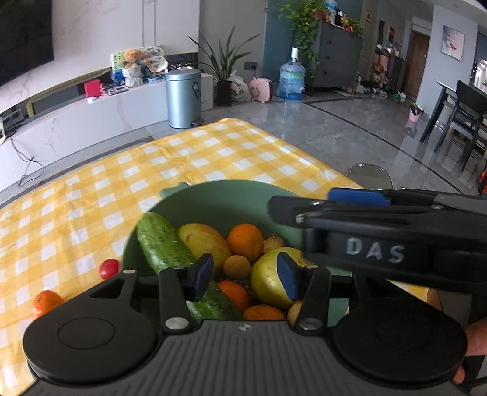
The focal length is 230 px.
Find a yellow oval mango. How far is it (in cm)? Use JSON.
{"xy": [204, 244], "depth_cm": 21.3}
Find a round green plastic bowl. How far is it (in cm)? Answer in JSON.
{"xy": [213, 198], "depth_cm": 25.3}
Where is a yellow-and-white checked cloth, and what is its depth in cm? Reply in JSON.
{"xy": [91, 195], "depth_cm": 33.8}
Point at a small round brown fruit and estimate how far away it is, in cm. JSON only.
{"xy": [236, 267], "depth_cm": 21.3}
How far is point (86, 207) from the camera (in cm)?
31.5
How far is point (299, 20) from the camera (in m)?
1.843
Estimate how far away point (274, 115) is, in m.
1.791
